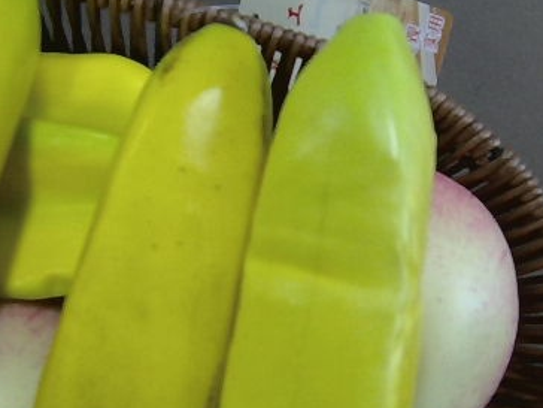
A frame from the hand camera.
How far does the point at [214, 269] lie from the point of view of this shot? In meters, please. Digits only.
0.140
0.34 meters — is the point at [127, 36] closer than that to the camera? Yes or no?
Yes.
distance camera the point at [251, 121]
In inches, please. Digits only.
5.9
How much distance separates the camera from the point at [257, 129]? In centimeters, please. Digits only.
15.1
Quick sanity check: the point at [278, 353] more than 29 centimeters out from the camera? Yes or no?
No.
